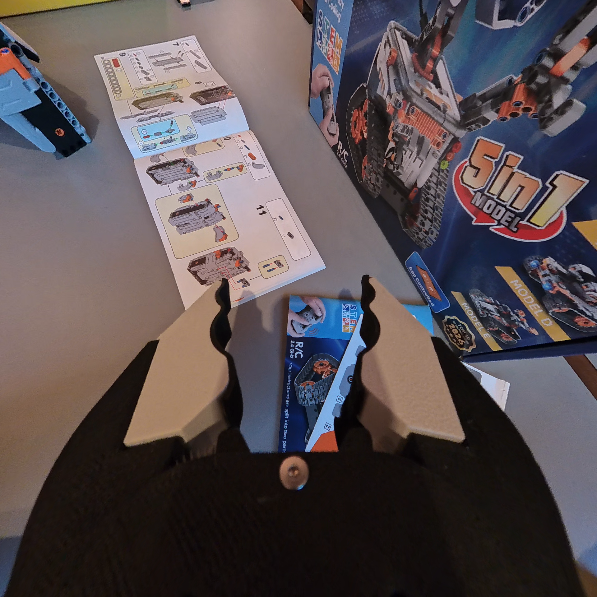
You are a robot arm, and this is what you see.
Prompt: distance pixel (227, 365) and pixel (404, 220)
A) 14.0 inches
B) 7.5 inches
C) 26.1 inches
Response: B)

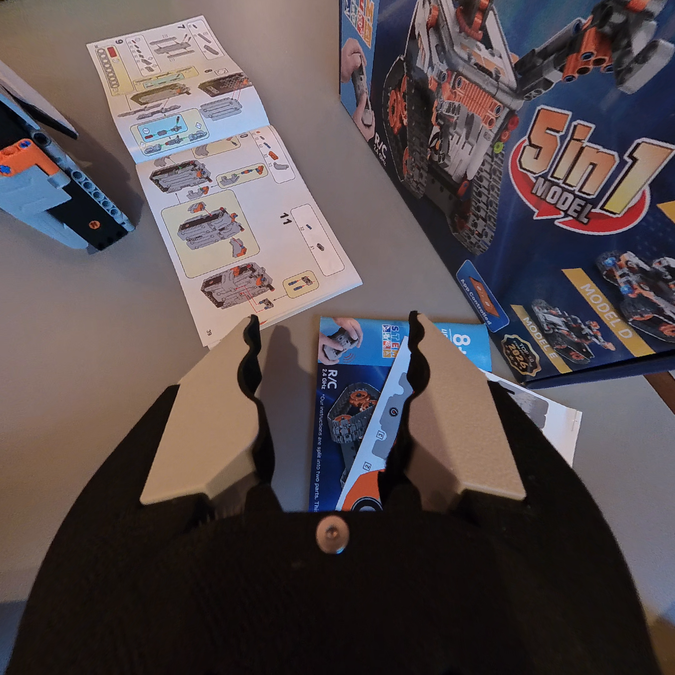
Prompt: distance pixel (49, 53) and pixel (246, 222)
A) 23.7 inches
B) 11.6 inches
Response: B)

